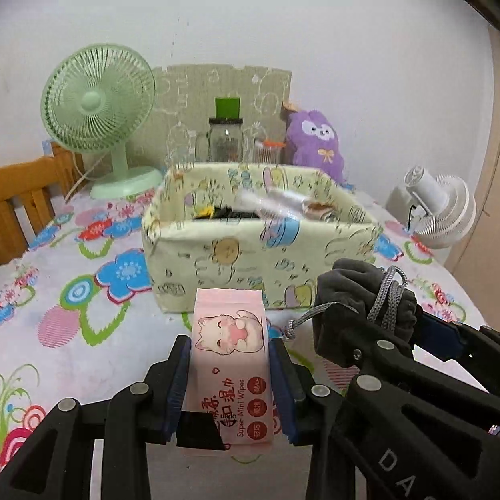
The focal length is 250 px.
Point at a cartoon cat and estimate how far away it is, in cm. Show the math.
Location: (223, 335)
Edges: (198, 335), (262, 330)
Size in pixels = √((262 - 198)² + (335 - 330)²) = 64 px
Real size ≈ 3.3 cm
Depth = focal length · real size / size in pixels = 250 · 3.3 / 64 = 12.9 cm
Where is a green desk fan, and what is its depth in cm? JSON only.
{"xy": [99, 94], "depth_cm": 27.3}
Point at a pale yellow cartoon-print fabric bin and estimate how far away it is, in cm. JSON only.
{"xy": [279, 257], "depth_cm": 18.7}
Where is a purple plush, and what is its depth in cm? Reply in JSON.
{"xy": [312, 139], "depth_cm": 48.7}
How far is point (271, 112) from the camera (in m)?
0.531
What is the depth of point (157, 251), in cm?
17.2
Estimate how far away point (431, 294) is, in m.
0.251
